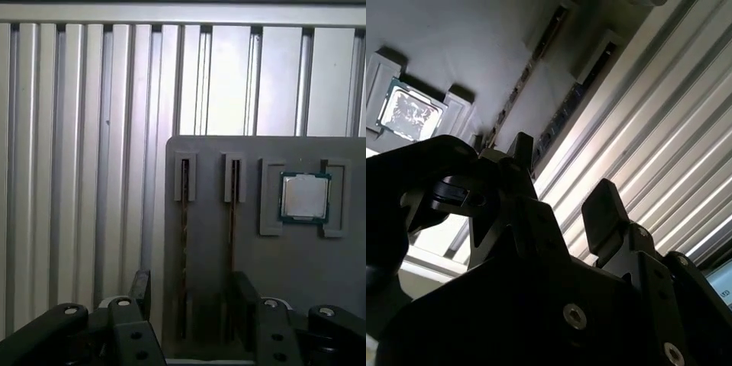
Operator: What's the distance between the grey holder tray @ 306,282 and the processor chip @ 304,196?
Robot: Measured point to point, the grey holder tray @ 306,282 and the processor chip @ 304,196 are 2.8 in apart.
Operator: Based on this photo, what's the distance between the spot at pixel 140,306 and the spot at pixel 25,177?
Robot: From the spot at pixel 140,306 to the spot at pixel 25,177 it is 7.4 in.
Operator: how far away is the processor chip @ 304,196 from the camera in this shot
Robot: In this image, the depth of the processor chip @ 304,196 is roughly 8.8 in.
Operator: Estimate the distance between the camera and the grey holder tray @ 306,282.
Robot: The camera is separated from the grey holder tray @ 306,282 by 9.4 in.
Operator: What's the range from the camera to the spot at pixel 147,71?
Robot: In camera coordinates, the spot at pixel 147,71 has a depth of 9.5 in.
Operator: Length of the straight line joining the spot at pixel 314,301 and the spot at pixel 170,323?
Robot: The distance separating the spot at pixel 314,301 and the spot at pixel 170,323 is roughly 4.6 in.
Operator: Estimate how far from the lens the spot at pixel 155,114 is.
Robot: The spot at pixel 155,114 lies at roughly 9.6 in from the camera.
